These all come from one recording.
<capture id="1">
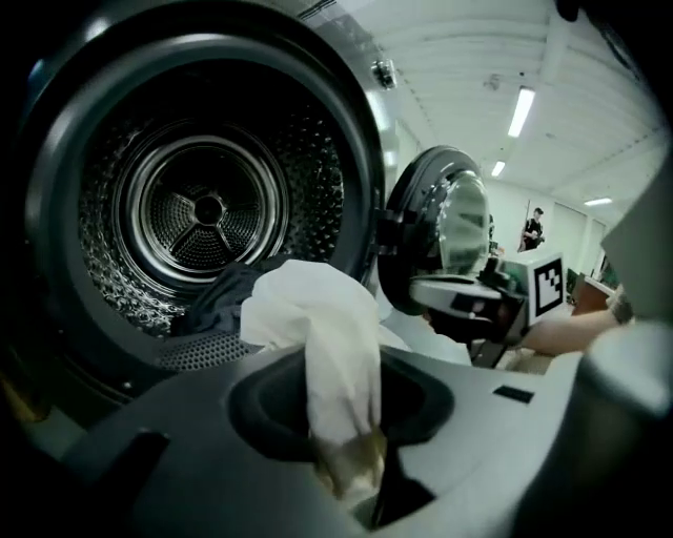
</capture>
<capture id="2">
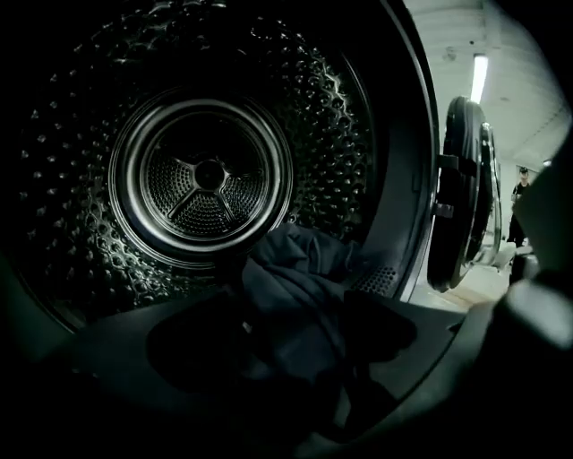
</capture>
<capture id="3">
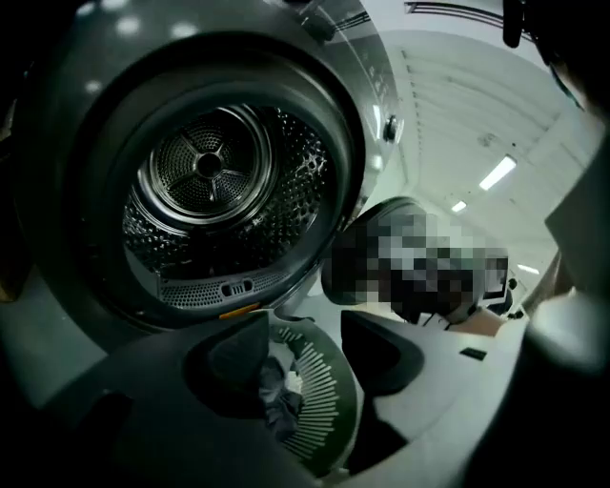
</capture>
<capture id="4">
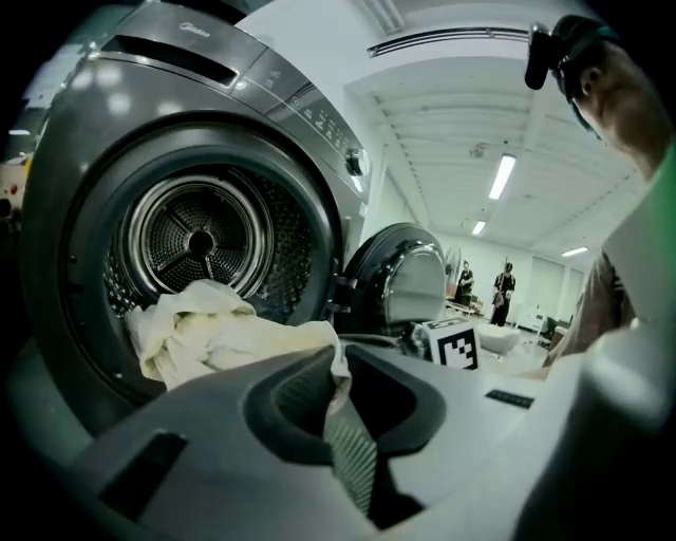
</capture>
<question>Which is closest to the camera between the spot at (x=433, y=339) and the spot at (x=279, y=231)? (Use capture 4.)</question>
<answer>It's the spot at (x=433, y=339).</answer>
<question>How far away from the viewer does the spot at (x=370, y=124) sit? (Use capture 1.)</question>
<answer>19.3 centimeters or so.</answer>
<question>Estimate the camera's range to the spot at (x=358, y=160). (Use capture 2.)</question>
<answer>The depth is 29.2 centimeters.</answer>
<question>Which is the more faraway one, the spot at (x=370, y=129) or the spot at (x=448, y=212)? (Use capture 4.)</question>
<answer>The spot at (x=448, y=212), it's more distant.</answer>
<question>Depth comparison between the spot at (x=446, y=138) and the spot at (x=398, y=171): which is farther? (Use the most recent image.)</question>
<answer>The spot at (x=398, y=171) is further away.</answer>
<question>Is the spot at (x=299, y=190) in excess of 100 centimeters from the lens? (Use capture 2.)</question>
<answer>no</answer>
